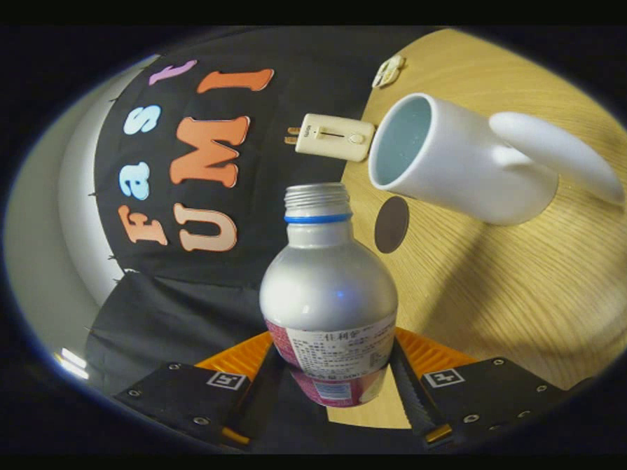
* **camera range to the surface at 441,138 (millimeters):** 79
* **range to the surface at 267,99 (millimeters):** 672
* **the surface at 175,191 z distance from camera (millimeters):** 844
